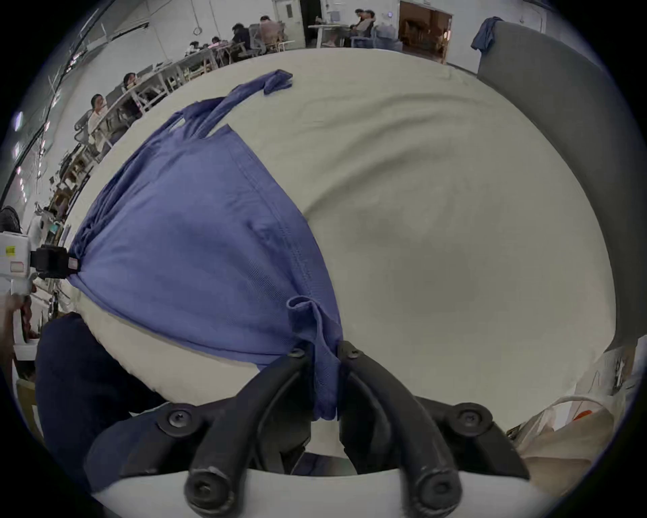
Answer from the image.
From the viewpoint of this photo, point [490, 289] is 12 cm away.
A straight line from point [453, 285] to point [490, 289] would be 4 cm long.
The estimated depth of point [364, 323] from the camera is 12 cm.
Checking point [453, 285] against point [452, 205], the one with less depth is point [453, 285].
Between point [427, 207] and point [313, 170], the one that comes first in depth is point [427, 207].
Relative to the camera, point [404, 222] sits at a depth of 14 cm.
